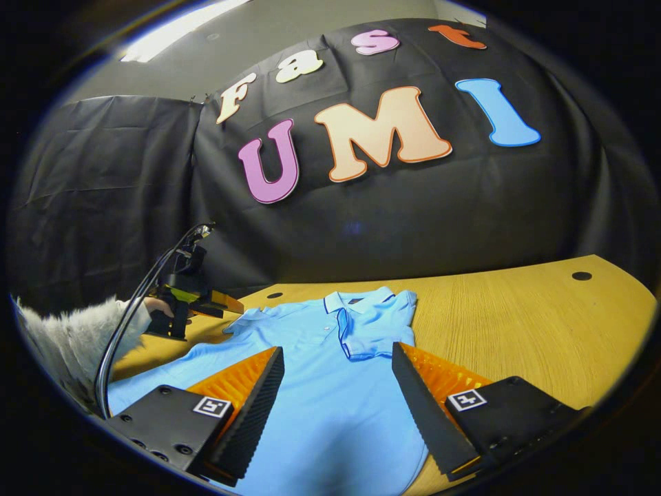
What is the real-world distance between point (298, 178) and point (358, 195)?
213mm

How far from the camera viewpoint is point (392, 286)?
56.2 centimetres

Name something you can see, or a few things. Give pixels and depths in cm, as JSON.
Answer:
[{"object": "table", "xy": [515, 311], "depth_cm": 25.5}]

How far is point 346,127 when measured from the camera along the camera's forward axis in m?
0.57

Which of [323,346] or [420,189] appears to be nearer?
[323,346]

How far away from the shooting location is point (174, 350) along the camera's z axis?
333 millimetres

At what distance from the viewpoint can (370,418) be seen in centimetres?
15.1

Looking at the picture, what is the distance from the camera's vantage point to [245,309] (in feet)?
1.91

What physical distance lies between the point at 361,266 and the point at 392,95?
62.2cm

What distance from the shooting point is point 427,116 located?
0.46 m

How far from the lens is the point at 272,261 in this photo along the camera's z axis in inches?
31.98

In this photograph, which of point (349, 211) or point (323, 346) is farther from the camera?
point (349, 211)

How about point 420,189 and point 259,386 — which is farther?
point 420,189

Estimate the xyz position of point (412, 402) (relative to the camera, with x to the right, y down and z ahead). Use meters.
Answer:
(0.043, 0.093, 0.083)

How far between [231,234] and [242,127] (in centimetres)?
52.4

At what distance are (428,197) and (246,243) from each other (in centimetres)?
69.6

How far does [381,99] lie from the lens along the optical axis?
506mm

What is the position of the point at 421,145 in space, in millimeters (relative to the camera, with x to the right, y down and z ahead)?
(241, -317, 494)
